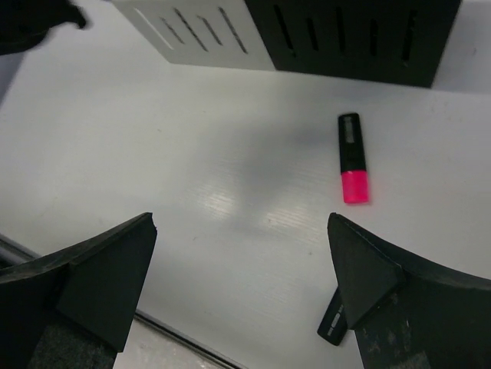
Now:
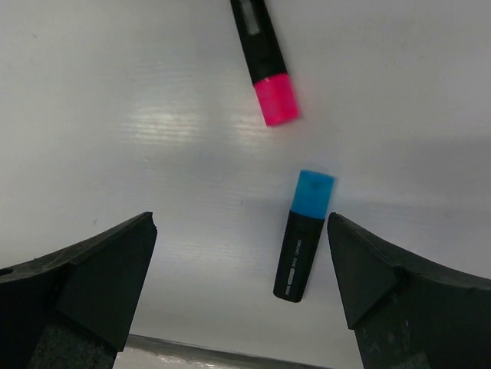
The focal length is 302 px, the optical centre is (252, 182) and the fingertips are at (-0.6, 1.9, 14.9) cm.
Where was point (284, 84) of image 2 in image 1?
[362, 178]
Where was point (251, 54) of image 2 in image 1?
[344, 154]
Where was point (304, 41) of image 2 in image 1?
[382, 155]
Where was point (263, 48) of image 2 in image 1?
[354, 152]
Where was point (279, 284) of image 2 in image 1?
[324, 324]
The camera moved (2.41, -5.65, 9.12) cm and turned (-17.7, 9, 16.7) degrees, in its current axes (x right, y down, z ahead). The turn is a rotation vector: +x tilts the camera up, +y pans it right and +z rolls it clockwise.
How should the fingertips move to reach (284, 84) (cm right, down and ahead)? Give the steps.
Same point in image 1: (362, 178)
Lens distortion: small
With the camera's turn undone = (362, 178) rotated by (17.7, -9, -16.7) degrees = (297, 58)
Disparity in y = 58 - 84 = -26 px
Pixels from centre = 58 - 182 = -124 px
Depth = (focal length · move down - pixels from centre · move ahead) / disparity = (302 · (-5.65) - (-124) · 9.12) / (-26) = (-1706.3 - (-1130.88)) / (-26) = -575.42 / (-26) = 22.1 cm
Right of the camera = (x - centre x) · depth / focal length = (284 - 252) · 22.1 / 302 = 2.3 cm
Down from the camera = (y - centre y) · depth / focal length = (84 - 182) · 22.1 / 302 = -7.2 cm
Offset = (right, down, depth) - fingertips = (2.3, -7.2, 22.1) - (-0.6, 1.9, 14.9) = (2.9, -9.1, 7.2) cm
Would the fingertips close on that exact spot? no
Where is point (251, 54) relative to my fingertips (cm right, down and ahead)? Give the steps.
Same point in image 1: (344, 154)
Lens distortion: small
With the camera's turn undone = (344, 154) rotated by (17.7, -9, -16.7) degrees = (274, 37)
Disparity in x = 274 - 251 = 23 px
Pixels from centre = 274 - 252 = 22 px
Depth = (focal length · move right - pixels from centre · move ahead) / disparity = (302 · 2.41 - 22 · 9.12) / 23 = (727.82 - 200.64) / 23 = 527.18 / 23 = 22.9 cm
Right of the camera = (x - centre x) · depth / focal length = (251 - 252) · 22.9 / 302 = -0.1 cm
Down from the camera = (y - centre y) · depth / focal length = (54 - 182) · 22.9 / 302 = -9.7 cm
Offset = (right, down, depth) - fingertips = (-0.1, -9.7, 22.9) - (-0.6, 1.9, 14.9) = (0.5, -11.6, 8.0) cm
Would the fingertips close on that exact spot? no
